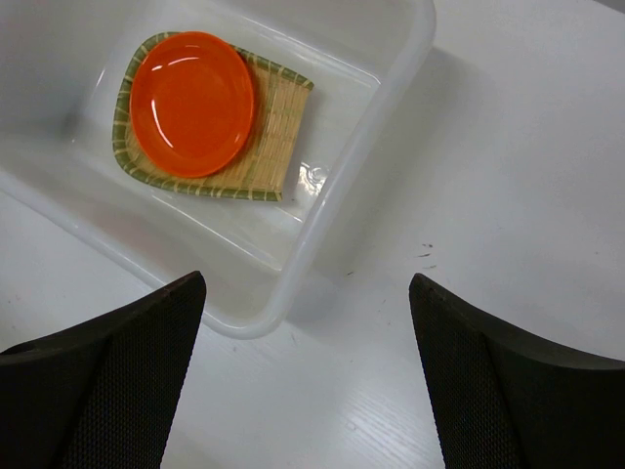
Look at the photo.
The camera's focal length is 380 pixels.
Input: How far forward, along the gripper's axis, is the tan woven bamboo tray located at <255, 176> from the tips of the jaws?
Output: 0.221 meters
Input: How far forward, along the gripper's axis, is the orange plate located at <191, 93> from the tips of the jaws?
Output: 0.298 meters
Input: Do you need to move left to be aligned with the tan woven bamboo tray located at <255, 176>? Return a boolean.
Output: true
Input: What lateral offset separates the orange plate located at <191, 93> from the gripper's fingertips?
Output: left: 0.136 meters
